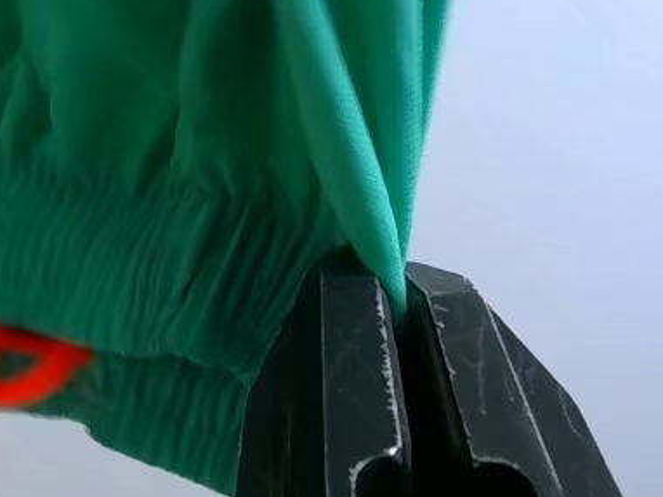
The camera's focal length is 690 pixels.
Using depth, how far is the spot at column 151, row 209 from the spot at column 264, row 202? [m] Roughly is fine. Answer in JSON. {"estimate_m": 0.02}
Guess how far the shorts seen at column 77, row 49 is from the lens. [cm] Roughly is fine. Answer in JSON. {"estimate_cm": 10}
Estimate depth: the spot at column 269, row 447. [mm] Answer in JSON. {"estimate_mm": 65}
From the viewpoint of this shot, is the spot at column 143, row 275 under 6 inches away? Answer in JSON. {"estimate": true}
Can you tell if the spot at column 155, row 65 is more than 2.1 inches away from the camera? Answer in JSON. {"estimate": true}
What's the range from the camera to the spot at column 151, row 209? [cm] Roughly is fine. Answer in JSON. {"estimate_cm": 11}
